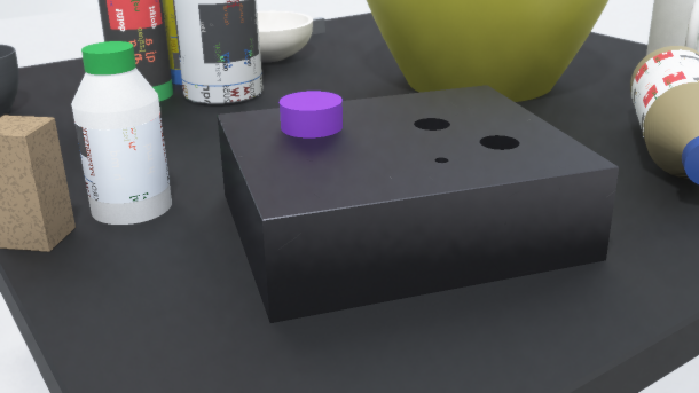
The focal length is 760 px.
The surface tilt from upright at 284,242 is 0°.
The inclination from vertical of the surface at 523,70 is 27°.
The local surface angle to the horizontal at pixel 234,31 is 90°.
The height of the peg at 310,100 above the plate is 1.7 cm.
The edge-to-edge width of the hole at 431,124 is 2.3 cm.
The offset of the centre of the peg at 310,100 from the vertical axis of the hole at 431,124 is 7.4 cm.
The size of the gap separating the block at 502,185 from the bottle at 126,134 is 3.5 cm.
